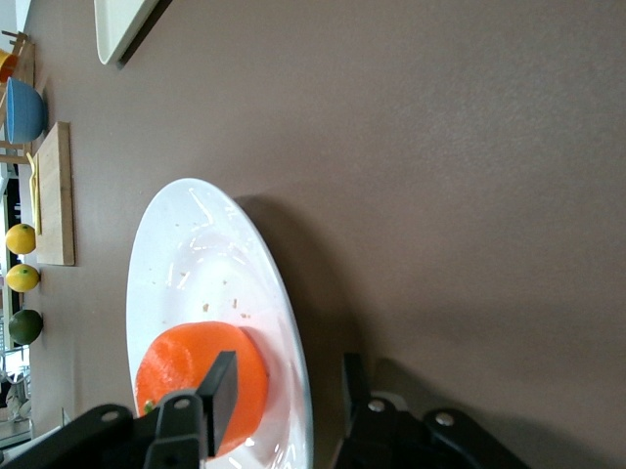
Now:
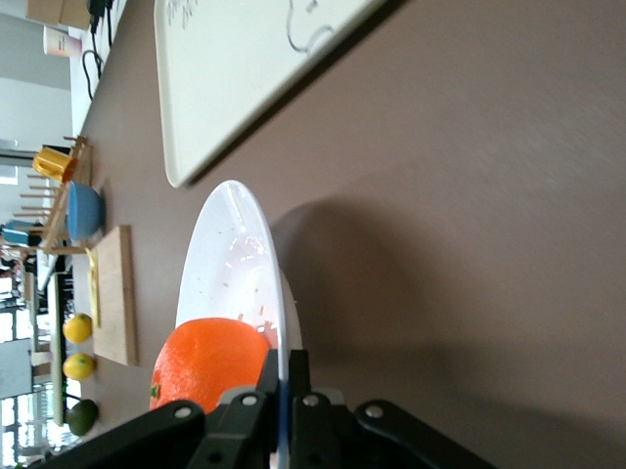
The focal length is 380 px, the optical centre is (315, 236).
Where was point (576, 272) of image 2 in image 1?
[417, 64]
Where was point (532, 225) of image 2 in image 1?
[389, 27]
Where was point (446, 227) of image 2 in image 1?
[324, 48]
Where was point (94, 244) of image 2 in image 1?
[36, 150]
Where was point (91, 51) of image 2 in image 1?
out of view
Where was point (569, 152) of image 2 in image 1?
out of view
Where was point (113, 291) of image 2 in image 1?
[53, 193]
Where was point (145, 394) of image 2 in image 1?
[81, 292]
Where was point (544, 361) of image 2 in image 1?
[386, 158]
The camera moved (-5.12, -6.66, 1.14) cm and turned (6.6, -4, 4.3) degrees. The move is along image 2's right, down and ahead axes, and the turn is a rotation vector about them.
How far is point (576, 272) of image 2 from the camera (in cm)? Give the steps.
In image 1: (417, 64)
Lens distortion: small
With the camera's turn undone = (417, 64) rotated by (-6.6, 4, -4.3) degrees = (429, 104)
Parallax in y = 104 - 272 = -168 px
Pixels from centre = 104 - 236 = -132 px
Depth = (focal length * move down - pixels from centre * move ahead) / parallax = (380 * (-6.66) - (-132) * 1.14) / (-168) = (-2530.8 - (-150.48)) / (-168) = -2380.32 / (-168) = 14.2 cm
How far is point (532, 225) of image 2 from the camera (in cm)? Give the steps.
In image 1: (389, 27)
Lens distortion: small
With the camera's turn undone = (389, 27) rotated by (-6.6, 4, -4.3) degrees = (398, 73)
Parallax in y = 73 - 225 = -152 px
Pixels from centre = 73 - 236 = -163 px
Depth = (focal length * move down - pixels from centre * move ahead) / parallax = (380 * (-6.66) - (-163) * 1.14) / (-152) = (-2530.8 - (-185.82)) / (-152) = -2344.98 / (-152) = 15.4 cm
